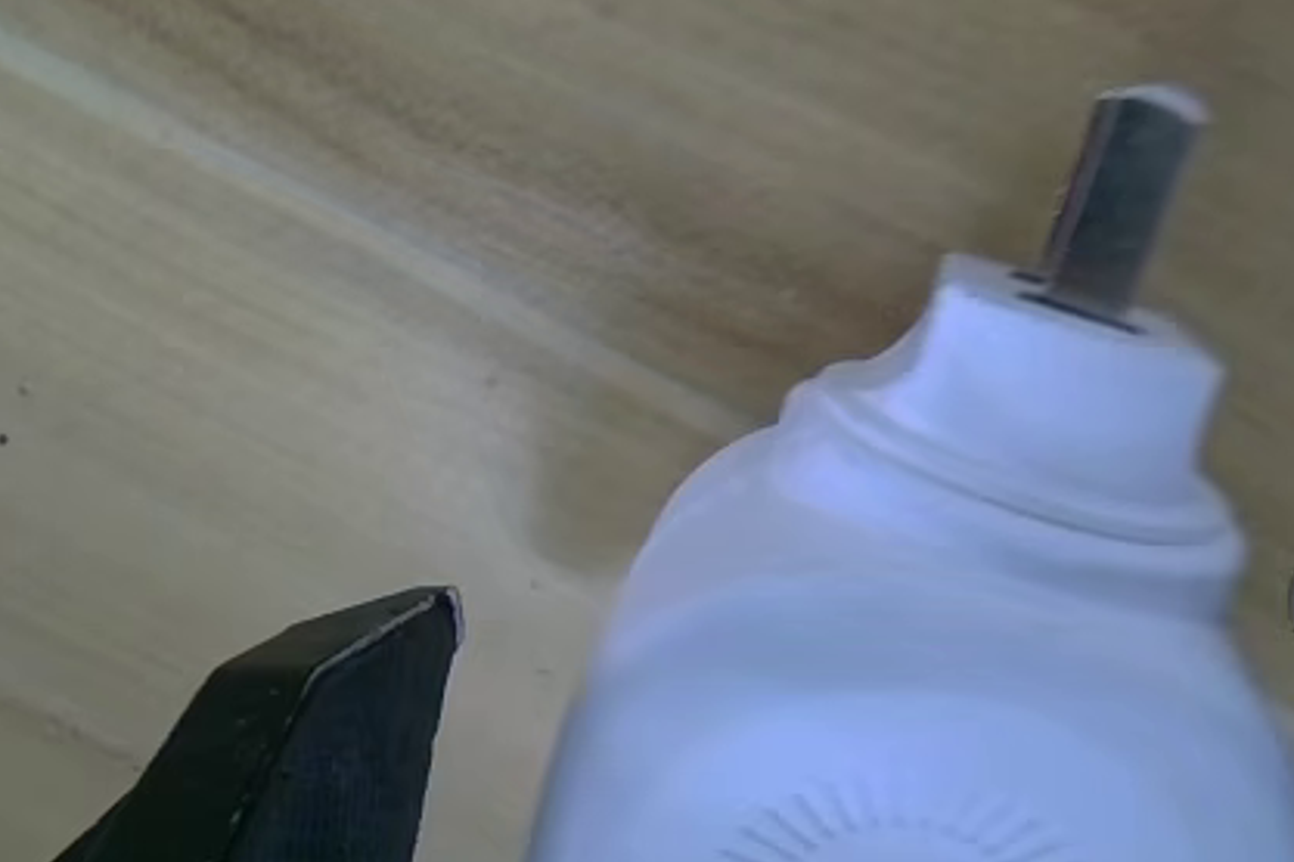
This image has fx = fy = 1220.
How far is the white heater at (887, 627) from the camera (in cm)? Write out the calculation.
Physical size ≈ 4.7 cm
Endpoints: (640, 553), (1285, 746)
Size in the image = √((1285 - 640)² + (746 - 553)²) = 673 px
Distance = focal length × physical size / size in the image = 1220 × 4.7 / 673 = 8.5 cm
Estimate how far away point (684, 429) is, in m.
0.115
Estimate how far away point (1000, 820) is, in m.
0.079
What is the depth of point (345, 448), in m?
0.119
